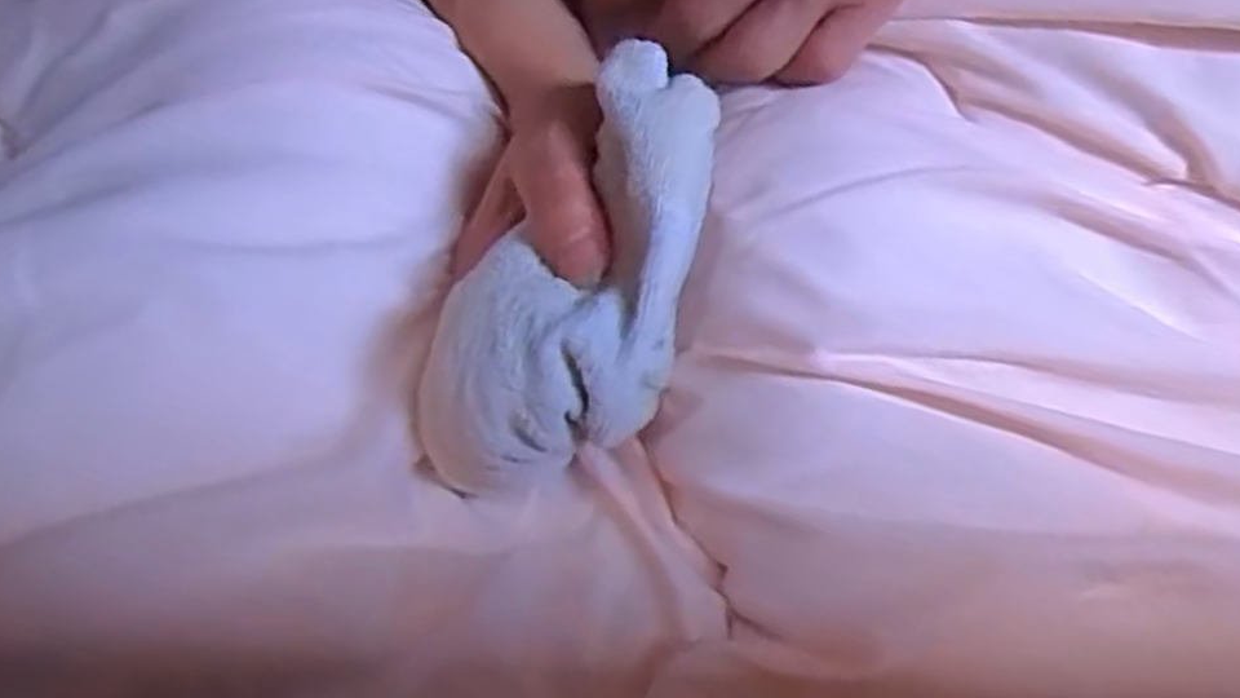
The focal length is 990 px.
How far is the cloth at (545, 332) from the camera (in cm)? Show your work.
Opposite edges: (654, 43), (504, 494)
True span ≈ 13.0 cm
Span in pixels = √((654 − 504)² + (494 − 43)²) = 475 px
Distance = focal length × true span / span in pixels = 990 × 13.0 / 475 = 27.1 cm
